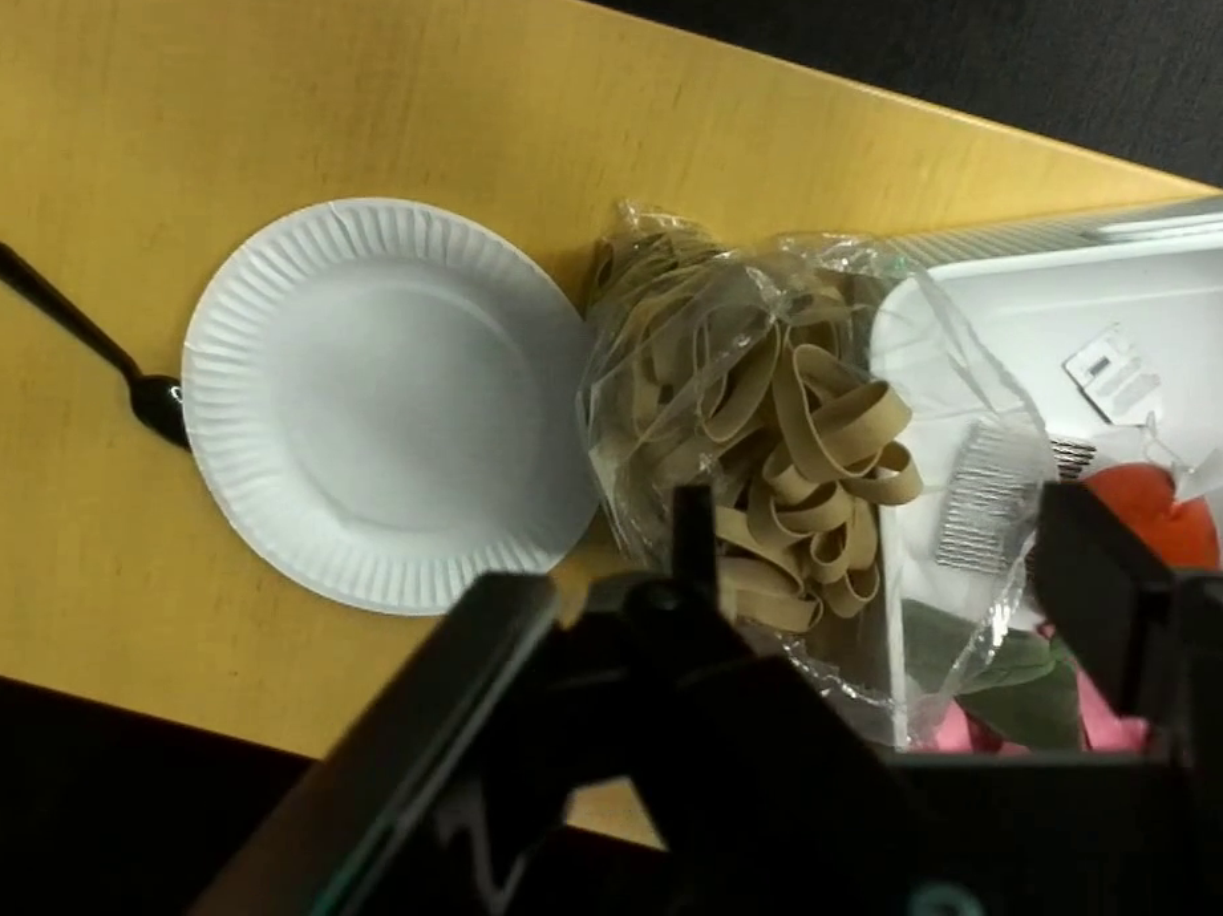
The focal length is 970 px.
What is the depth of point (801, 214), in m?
0.483
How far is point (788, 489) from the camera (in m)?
0.324
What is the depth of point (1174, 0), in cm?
113.4
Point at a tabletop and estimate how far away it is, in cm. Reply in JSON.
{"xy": [67, 134], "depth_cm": 48.4}
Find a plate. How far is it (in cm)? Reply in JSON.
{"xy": [397, 398], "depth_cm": 51.9}
